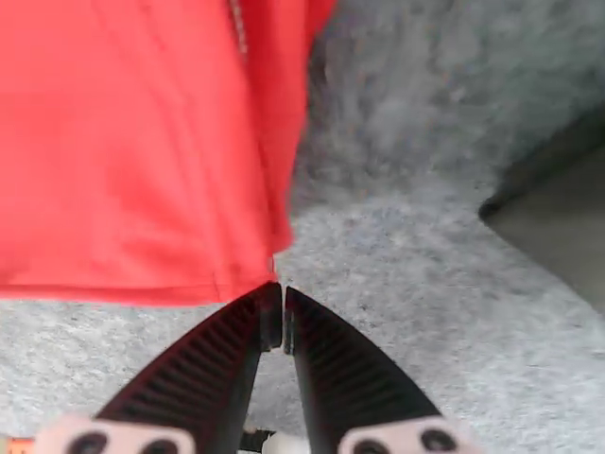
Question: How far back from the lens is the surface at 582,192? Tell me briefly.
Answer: Its depth is about 11cm.

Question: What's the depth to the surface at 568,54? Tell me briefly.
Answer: Estimated at 10cm.

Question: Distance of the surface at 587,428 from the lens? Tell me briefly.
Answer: Roughly 23cm.

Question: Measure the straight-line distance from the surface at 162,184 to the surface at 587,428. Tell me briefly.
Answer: It comes to 25cm.

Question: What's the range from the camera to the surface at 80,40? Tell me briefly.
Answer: It's about 10cm away.

